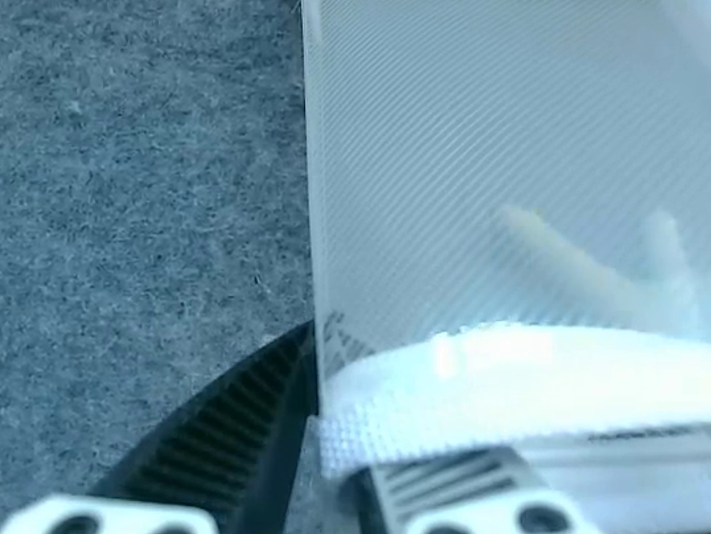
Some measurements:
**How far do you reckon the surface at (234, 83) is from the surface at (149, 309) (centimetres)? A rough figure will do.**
9 cm

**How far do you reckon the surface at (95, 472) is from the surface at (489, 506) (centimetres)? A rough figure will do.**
19 cm

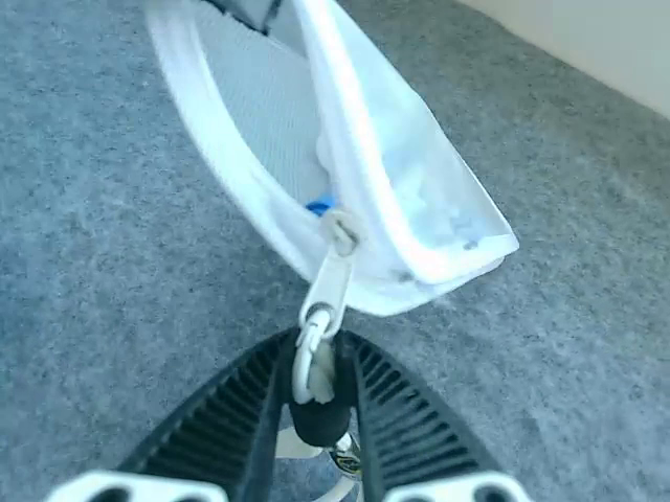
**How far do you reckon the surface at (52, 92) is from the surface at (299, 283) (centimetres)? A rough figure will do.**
22 cm

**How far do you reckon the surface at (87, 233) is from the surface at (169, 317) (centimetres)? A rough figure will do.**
7 cm

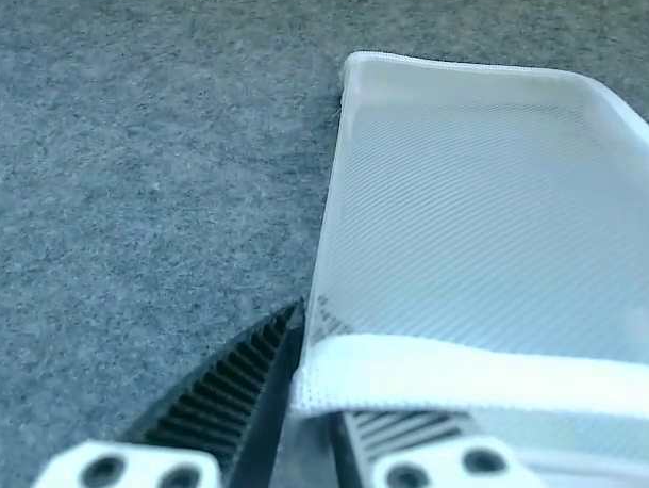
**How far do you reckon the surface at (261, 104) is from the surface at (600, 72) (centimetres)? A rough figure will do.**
19 cm

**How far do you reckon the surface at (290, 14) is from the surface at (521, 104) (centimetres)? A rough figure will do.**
16 cm

